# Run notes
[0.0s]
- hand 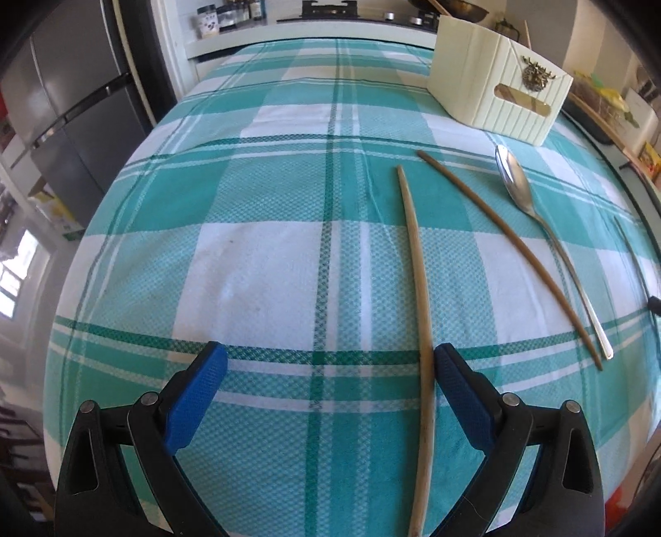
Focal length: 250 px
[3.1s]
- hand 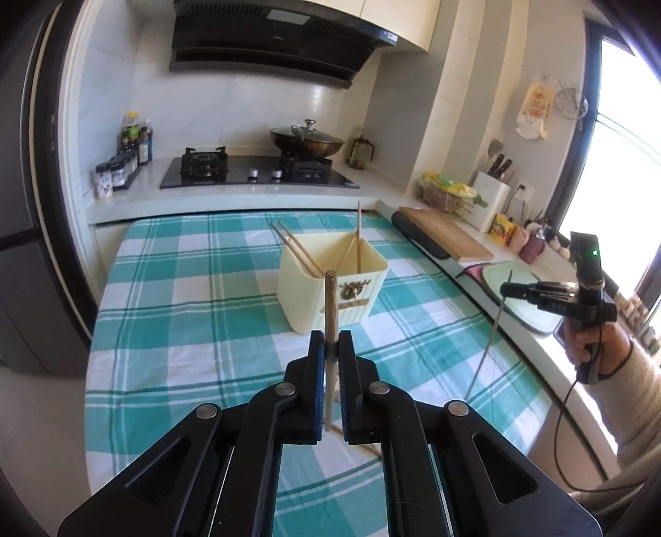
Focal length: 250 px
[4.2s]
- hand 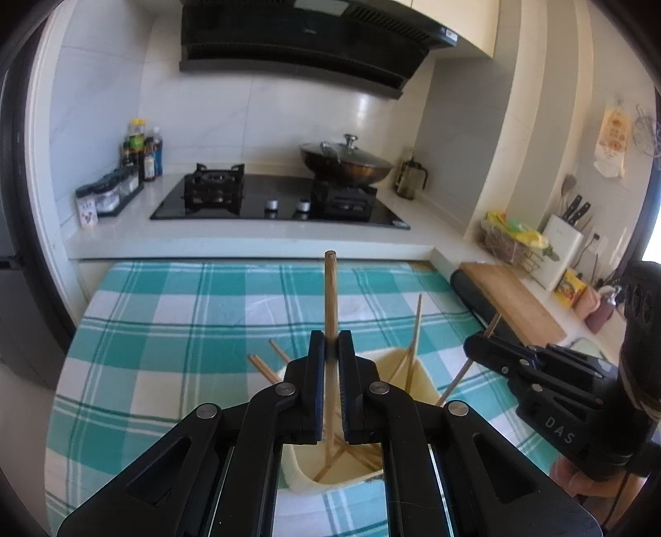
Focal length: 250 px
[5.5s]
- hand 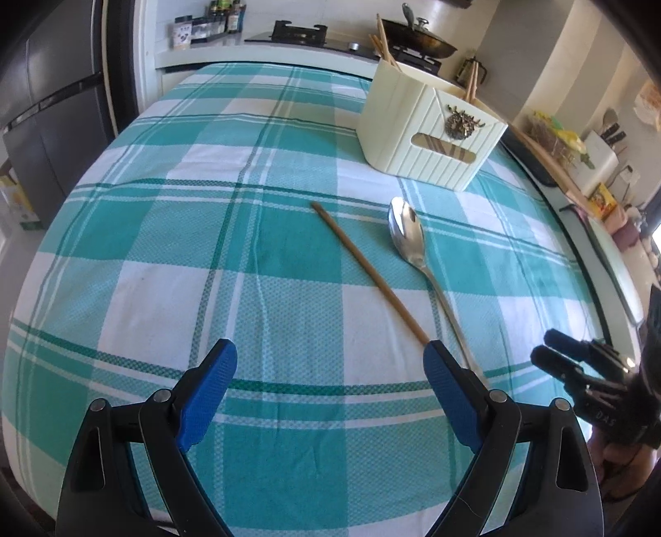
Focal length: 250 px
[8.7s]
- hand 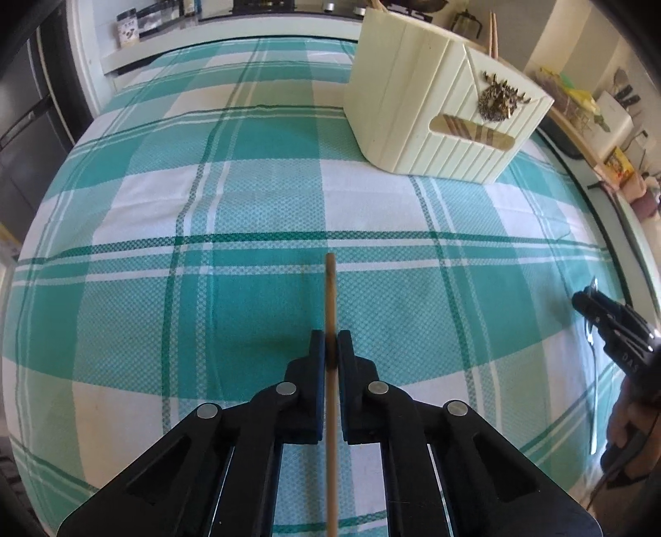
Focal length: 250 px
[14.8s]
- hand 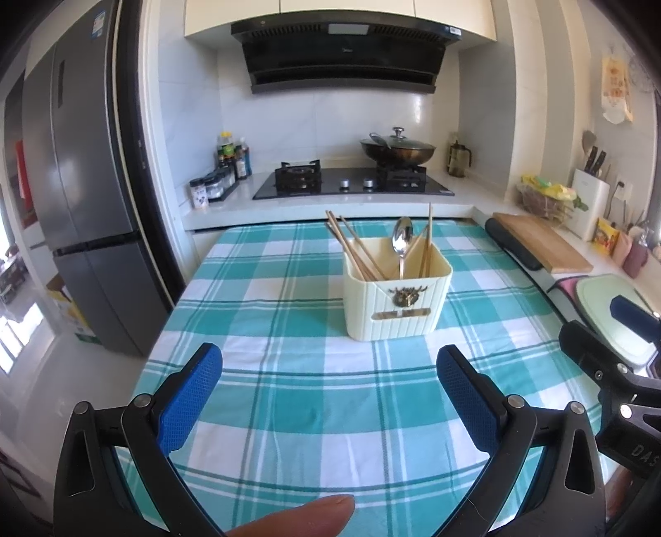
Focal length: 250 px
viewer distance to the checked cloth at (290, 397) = 0.332m
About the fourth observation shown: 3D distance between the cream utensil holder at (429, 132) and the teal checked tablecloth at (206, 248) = 0.254m
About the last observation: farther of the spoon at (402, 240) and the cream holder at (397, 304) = the spoon
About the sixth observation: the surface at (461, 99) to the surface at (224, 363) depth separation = 0.611m
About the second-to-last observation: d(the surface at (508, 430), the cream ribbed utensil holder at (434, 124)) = 0.224m
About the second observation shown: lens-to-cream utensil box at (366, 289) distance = 0.421m
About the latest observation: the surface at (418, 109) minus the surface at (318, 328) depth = 0.633m
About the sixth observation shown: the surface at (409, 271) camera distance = 0.442m
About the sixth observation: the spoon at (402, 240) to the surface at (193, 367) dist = 0.398m
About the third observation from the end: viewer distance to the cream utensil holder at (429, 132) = 0.236m
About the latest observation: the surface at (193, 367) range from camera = 0.084m
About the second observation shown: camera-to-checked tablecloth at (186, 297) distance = 0.429m
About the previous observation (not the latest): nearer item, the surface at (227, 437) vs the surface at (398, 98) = the surface at (227, 437)
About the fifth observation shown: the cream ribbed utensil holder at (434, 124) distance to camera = 0.151m
